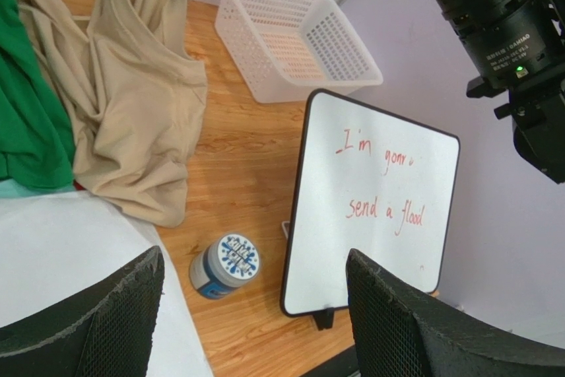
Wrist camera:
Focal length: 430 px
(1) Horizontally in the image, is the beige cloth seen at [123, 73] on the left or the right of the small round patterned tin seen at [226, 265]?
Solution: Left
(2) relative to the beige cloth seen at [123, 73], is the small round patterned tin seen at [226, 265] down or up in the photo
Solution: Down
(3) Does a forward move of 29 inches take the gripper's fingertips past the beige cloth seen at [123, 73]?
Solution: Yes
